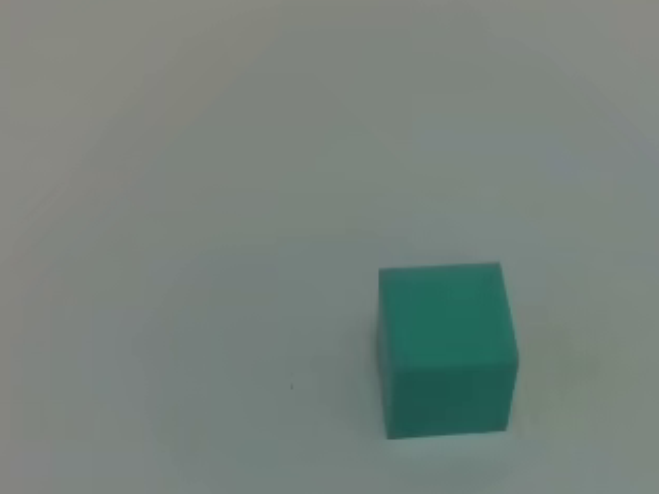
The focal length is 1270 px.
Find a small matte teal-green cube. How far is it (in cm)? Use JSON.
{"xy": [446, 331], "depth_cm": 39.2}
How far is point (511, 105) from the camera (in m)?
0.512
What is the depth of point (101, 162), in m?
0.488
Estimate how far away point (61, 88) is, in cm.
51.1
